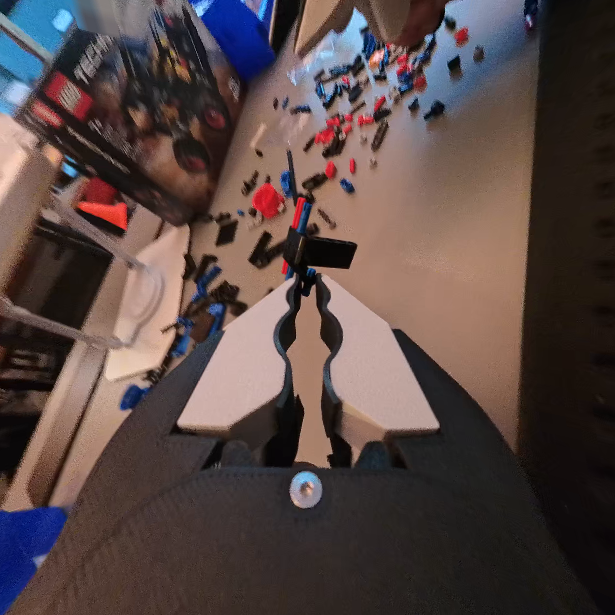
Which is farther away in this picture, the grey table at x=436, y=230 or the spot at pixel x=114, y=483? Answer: The grey table at x=436, y=230
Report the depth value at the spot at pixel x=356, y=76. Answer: 29.7 cm
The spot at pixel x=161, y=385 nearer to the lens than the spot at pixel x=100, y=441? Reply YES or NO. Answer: YES
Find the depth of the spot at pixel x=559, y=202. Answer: 13.9 cm
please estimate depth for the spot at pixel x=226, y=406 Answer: 6.9 cm
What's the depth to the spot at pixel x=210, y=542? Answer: 4.3 cm
